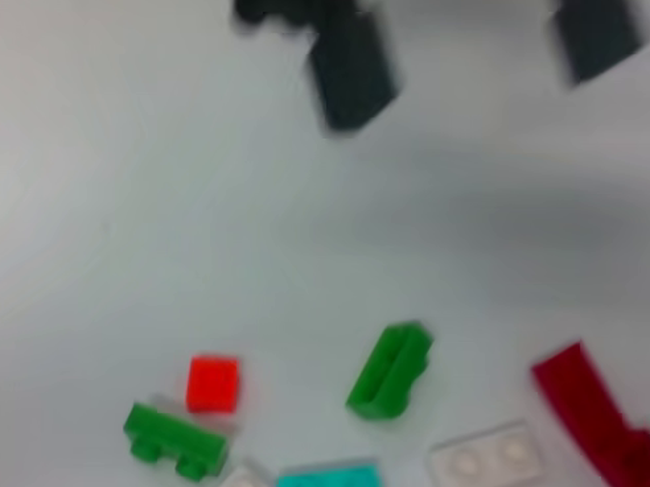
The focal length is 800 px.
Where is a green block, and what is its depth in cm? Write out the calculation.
Location: (157, 434)
Opposite edges: (124, 425), (222, 464)
Size in the image = √((222 − 124)² + (464 − 425)²) = 105 px
Real size ≈ 3.5 cm
Depth = focal length × real size ÷ size in the image = 800 × 3.5 ÷ 105 = 26.7 cm
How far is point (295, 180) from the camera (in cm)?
31.4
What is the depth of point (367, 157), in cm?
31.7
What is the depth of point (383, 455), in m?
0.265
